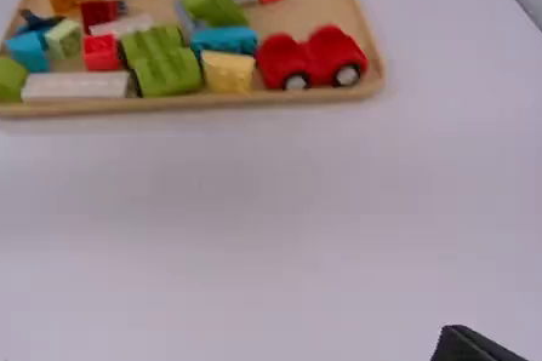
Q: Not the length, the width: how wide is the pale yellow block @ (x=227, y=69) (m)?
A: 0.044 meters
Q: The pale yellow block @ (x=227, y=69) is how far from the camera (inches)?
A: 16.3 inches
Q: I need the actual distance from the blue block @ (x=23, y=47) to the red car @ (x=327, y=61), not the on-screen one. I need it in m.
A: 0.284 meters
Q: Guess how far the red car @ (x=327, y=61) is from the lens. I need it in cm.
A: 41.8 centimeters
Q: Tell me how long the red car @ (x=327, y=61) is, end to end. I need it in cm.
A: 9.4 centimeters
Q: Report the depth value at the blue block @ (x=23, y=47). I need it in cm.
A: 45.1 centimeters
